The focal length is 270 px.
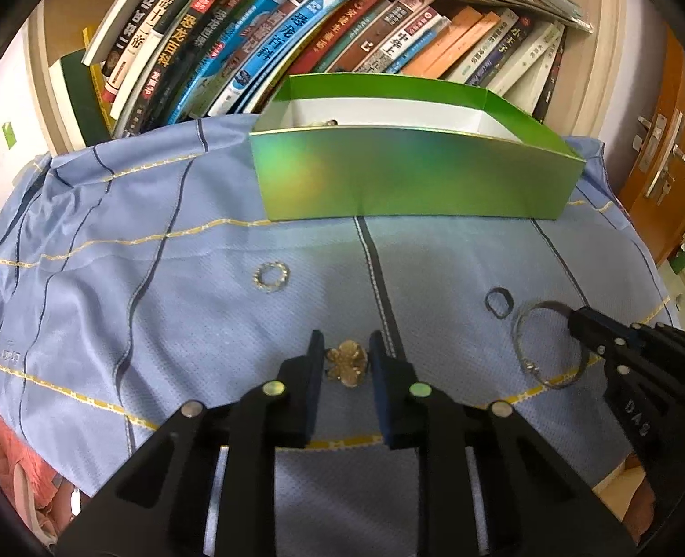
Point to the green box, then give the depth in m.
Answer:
(411, 175), 0.169 m

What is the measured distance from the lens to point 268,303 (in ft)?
0.509

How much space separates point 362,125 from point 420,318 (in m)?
0.118

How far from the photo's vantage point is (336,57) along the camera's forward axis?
24.9cm

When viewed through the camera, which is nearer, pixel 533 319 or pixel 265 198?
pixel 533 319

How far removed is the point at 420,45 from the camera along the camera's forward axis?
0.233 meters

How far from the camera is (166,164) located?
270 millimetres

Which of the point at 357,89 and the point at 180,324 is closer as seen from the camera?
the point at 180,324

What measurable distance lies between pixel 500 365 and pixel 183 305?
7.72 inches

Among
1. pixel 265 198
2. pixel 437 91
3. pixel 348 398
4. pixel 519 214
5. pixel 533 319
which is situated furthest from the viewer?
pixel 437 91

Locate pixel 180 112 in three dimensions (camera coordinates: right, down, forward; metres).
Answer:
(-0.212, -0.212, 0.253)

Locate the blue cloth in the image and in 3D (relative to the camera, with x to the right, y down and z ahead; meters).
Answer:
[213, 307], at (-0.080, 0.018, 0.152)

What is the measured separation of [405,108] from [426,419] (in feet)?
1.167

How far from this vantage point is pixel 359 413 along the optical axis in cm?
11.9

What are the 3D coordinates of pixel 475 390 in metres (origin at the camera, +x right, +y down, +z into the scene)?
(0.071, 0.060, 0.123)

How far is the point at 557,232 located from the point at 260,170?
0.264m

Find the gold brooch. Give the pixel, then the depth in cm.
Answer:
[347, 363], 12.6 cm

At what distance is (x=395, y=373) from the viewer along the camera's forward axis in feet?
0.283

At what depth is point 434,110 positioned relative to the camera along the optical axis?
11.78 inches

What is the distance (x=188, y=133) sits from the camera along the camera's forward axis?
265 mm
